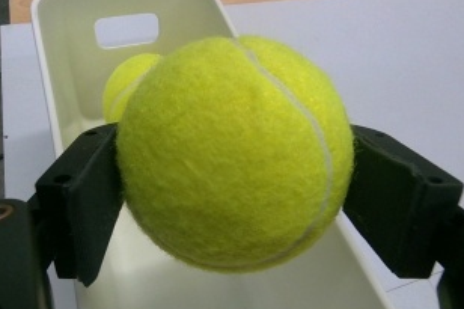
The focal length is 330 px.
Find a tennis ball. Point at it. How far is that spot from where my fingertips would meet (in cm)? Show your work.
Where the fingertips would meet: pixel (223, 160), depth ~ 10.8 cm
Tennis ball: pixel (234, 140), depth ~ 6.1 cm
Forward = object depth - fingertip depth = 6.1 - 10.8 = -4.7 cm
Right of the fingertips ~ 0.0 cm
Down from the fingertips ~ -0.2 cm
Total distance = sqrt(forward**2 + right**2 + down**2) = sqrt((-4.7)**2 + 0.0**2 + (-0.2)**2) = 4.7 cm
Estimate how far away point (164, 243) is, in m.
0.077
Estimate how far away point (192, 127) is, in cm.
6.3
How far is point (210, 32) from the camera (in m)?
0.195
